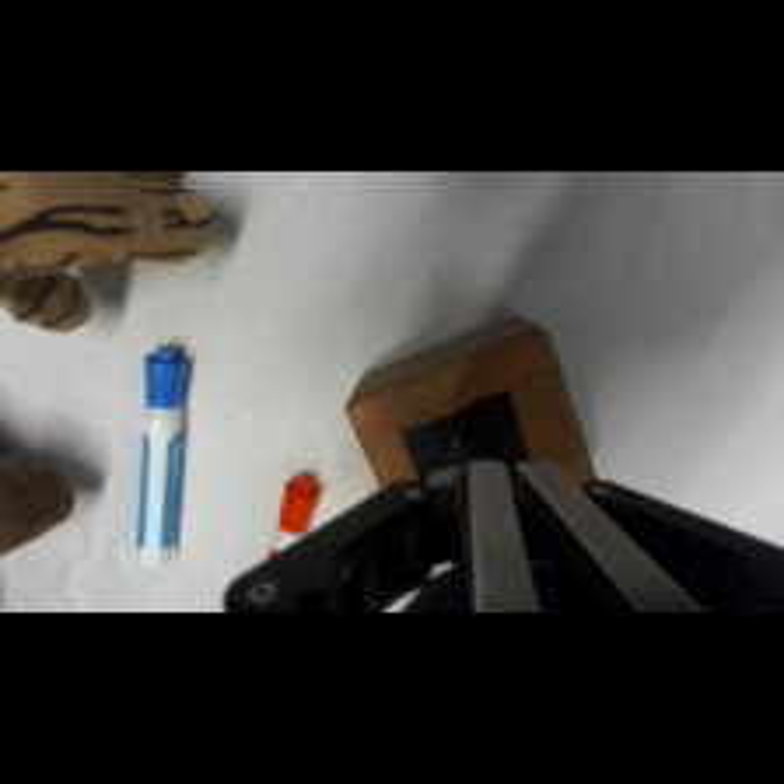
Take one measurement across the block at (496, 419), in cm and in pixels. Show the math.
Physical size ≈ 8.5 cm
Edges: (372, 464), (569, 393)
Apparent size = sqrt((569 - 372)^2 + (464 - 393)^2) = 209 px
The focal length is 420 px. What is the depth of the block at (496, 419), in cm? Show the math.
Depth = focal length * physical size / apparent size = 420 * 8.5 / 209 = 17.1 cm
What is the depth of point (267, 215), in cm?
19.1
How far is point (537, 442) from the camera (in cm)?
17.1
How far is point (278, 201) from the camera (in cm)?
18.9
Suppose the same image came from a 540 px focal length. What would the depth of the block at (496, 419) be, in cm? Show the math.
Depth = focal length * physical size / apparent size = 540 * 8.5 / 209 = 22.0 cm
